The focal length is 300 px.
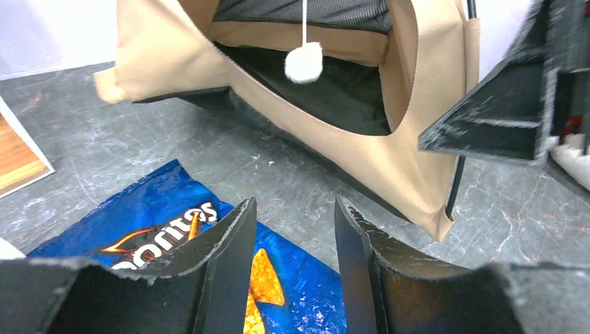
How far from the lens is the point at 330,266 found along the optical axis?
0.353 meters

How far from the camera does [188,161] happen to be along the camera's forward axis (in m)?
0.426

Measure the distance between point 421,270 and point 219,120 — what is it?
1.513ft

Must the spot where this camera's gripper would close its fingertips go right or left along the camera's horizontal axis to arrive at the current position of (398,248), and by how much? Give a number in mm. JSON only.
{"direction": "right", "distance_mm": 30}

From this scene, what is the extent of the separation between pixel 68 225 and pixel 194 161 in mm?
164

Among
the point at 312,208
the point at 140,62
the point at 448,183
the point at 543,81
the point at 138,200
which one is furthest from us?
the point at 312,208

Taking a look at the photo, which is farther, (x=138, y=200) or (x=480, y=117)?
(x=138, y=200)

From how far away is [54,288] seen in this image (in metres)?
0.031

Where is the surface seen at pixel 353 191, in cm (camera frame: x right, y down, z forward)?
(7.6, 3.4, 42.8)

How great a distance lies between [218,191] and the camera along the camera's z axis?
1.317 ft

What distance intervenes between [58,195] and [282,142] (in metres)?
0.300

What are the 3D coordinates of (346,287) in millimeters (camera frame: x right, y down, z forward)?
(18, 45, 113)

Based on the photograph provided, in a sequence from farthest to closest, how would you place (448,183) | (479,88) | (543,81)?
1. (448,183)
2. (479,88)
3. (543,81)

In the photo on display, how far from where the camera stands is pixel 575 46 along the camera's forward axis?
0.146 m

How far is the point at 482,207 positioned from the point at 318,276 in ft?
0.920

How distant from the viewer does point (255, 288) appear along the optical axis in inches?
11.41

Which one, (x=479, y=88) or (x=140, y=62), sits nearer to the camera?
(x=479, y=88)

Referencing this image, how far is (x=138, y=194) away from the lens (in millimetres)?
356

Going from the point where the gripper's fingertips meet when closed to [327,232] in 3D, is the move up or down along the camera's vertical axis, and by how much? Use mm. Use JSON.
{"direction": "down", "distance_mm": 63}

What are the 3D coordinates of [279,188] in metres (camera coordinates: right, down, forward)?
(-0.028, 0.029, 0.416)

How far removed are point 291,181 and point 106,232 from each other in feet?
0.748

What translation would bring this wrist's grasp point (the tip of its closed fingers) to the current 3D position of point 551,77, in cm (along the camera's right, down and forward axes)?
(13.4, -6.6, 0.8)

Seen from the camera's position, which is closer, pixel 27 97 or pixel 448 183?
pixel 448 183

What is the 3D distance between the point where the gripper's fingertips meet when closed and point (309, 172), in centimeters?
29.3

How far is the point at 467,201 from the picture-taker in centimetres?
44.1

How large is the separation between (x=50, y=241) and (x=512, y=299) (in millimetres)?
399

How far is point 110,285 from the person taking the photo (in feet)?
0.126
